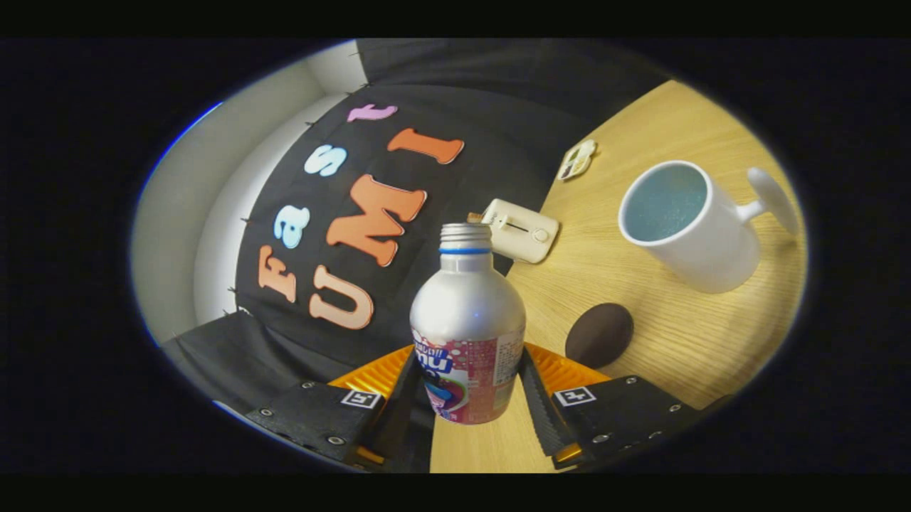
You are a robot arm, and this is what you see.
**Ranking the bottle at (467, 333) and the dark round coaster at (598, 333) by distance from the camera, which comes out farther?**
dark round coaster

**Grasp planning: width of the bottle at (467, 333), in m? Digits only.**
0.057

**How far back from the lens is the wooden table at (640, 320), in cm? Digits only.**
16.3

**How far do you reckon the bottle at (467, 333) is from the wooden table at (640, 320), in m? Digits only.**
0.176

